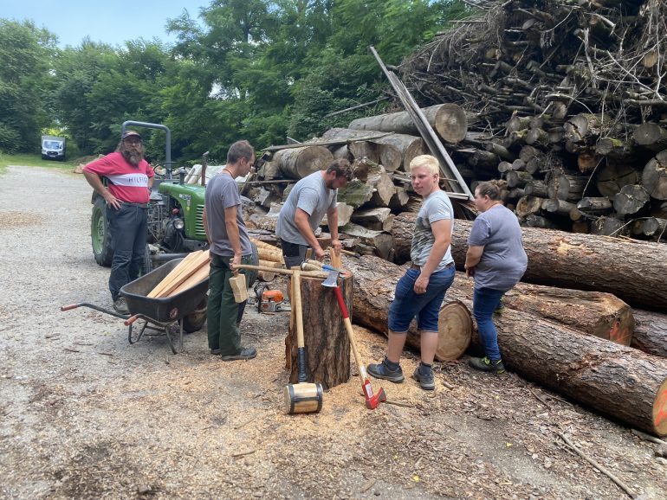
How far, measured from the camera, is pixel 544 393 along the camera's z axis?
3.87m

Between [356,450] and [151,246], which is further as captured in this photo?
[151,246]

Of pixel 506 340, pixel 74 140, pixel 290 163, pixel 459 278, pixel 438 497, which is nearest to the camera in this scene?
pixel 438 497

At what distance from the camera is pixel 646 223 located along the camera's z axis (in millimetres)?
5723

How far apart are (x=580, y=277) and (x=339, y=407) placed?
302 centimetres

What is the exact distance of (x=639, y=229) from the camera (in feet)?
19.1

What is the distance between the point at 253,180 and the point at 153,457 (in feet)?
24.0

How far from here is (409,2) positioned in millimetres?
12398

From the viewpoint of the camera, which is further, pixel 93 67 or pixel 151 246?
pixel 93 67

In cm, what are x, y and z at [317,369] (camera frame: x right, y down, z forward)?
(-12, 92, 359)

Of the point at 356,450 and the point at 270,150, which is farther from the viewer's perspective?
the point at 270,150

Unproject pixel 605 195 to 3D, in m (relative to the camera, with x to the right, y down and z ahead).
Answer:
(3.74, -0.75, 6.43)

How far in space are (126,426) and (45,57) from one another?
50110 millimetres

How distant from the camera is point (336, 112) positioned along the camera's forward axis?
12883 millimetres

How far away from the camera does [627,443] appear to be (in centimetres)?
322

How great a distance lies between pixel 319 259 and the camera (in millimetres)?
4441

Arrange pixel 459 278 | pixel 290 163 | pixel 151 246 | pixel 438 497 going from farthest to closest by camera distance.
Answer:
pixel 290 163
pixel 151 246
pixel 459 278
pixel 438 497

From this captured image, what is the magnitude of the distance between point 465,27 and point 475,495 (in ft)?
29.8

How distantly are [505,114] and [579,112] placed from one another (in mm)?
1665

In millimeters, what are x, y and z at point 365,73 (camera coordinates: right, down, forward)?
(923, -5007, 13305)

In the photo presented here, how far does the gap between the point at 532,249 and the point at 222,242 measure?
337 cm

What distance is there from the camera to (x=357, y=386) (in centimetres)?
372

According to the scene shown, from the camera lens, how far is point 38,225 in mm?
10297
